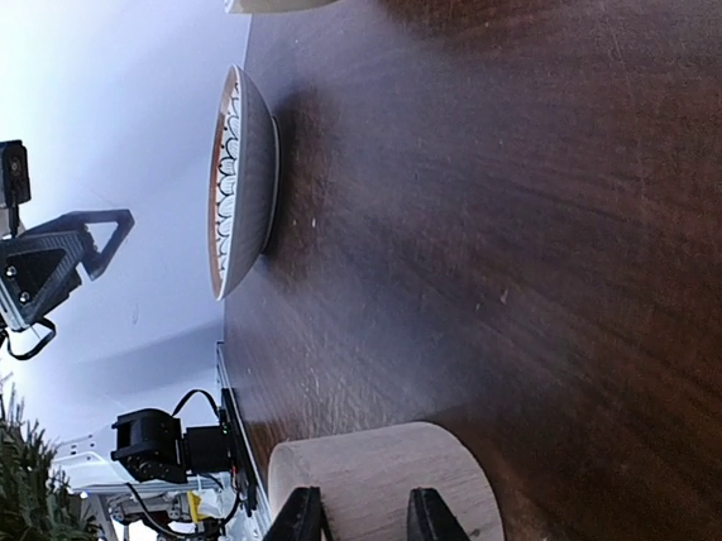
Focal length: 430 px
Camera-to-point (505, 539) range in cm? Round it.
10 cm.
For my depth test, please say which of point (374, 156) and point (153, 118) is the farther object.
Point (153, 118).
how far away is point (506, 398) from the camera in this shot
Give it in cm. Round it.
10 cm.
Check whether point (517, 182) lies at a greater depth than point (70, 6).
No.
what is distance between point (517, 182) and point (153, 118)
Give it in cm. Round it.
58 cm.
